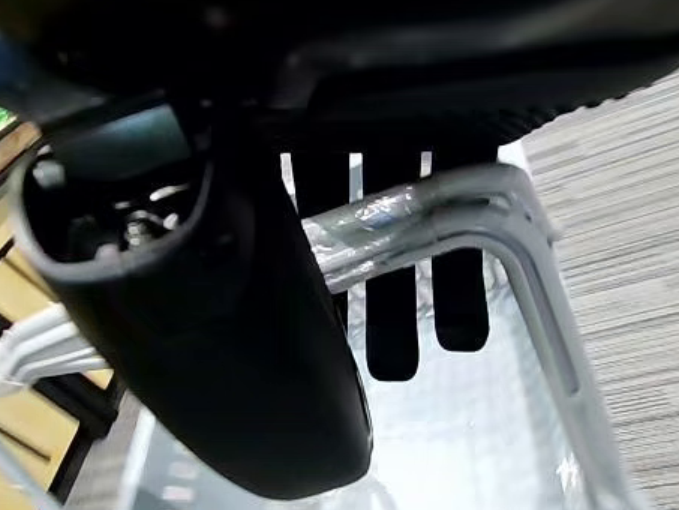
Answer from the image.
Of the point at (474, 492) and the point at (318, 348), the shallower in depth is the point at (318, 348).
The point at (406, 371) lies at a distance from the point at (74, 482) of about 46.8 in.
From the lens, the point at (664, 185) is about 41.6 in away.
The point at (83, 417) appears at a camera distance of 42.4 in.
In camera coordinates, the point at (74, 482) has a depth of 39.9 in.
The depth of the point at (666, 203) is 39.8 in.
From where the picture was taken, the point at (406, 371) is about 4.9 in away.
